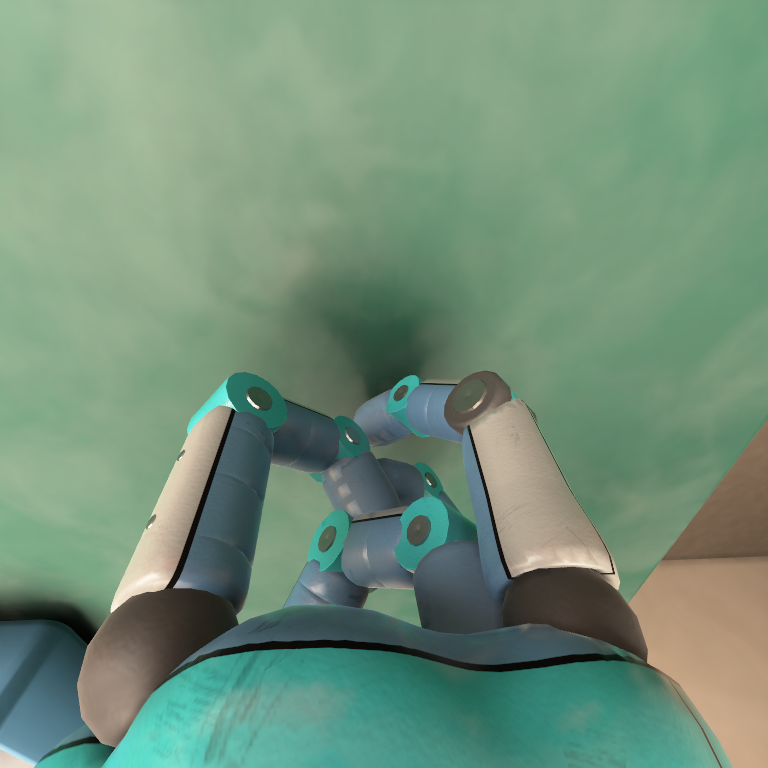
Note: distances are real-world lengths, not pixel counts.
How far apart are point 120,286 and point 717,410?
0.21 meters

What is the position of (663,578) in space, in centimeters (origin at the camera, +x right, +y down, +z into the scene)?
(120.4, 83.8, 150.3)

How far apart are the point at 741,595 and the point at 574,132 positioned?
86.25 inches

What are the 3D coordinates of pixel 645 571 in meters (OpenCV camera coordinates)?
(0.148, 0.106, 0.198)

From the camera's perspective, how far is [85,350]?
0.360ft

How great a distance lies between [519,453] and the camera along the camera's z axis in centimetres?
5.8

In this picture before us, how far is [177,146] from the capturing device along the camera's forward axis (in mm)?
83

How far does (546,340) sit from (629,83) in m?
0.07

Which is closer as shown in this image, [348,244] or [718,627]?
[348,244]

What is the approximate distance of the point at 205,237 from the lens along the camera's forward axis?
94 millimetres

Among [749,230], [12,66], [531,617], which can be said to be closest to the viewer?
[531,617]

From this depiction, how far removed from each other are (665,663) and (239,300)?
1856mm

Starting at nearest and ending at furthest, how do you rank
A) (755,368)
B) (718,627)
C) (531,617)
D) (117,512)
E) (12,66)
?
(531,617), (12,66), (755,368), (117,512), (718,627)

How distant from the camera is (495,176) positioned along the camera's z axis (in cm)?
9.0

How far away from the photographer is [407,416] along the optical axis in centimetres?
9.5

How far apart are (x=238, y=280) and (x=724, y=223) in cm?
13.9

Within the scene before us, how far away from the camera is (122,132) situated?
8.1 cm

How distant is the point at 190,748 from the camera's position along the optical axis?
0.93 inches

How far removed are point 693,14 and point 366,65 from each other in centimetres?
7.1

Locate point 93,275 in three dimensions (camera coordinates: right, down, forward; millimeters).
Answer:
(-82, -30, 98)

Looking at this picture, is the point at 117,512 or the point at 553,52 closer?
the point at 553,52

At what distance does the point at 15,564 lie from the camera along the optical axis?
16.6 centimetres

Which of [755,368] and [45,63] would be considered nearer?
[45,63]
